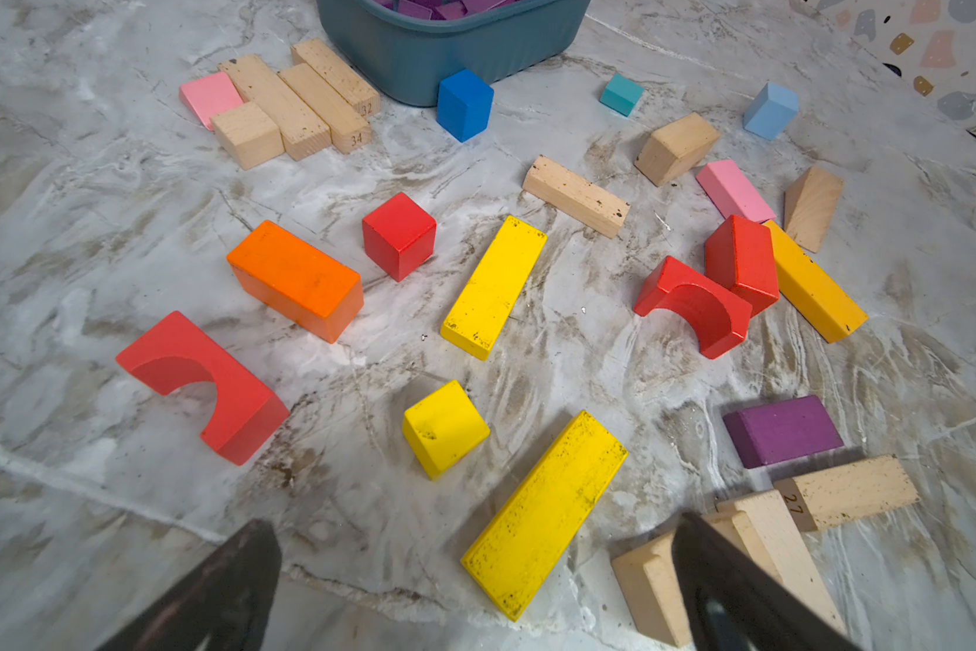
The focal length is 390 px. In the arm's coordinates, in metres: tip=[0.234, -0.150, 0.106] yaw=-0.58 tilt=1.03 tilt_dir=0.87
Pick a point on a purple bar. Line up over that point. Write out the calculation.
Purple bar: at (782, 432)
Where the gripper would land: (437, 549)
Gap right in the picture ~ 0.185 m
Gap up in the picture ~ 0.052 m
Picture right, in the arm's axes = (cos(yaw), sin(yaw)) = (cos(-0.58), sin(-0.58)) = (0.836, -0.548)
Picture up, in the arm's axes = (-sin(yaw), cos(yaw)) = (0.548, 0.836)
Move = gap right * picture right + gap up * picture up = 0.185 * (0.836, -0.548) + 0.052 * (0.548, 0.836) = (0.183, -0.058) m
New position = tip + move = (0.234, -0.150) + (0.183, -0.058) = (0.417, -0.208) m
Distance to move = sqrt(0.183**2 + (-0.058)**2) = 0.192 m
Lined up before the move (within 0.02 m)? 0.192 >= 0.02, so no
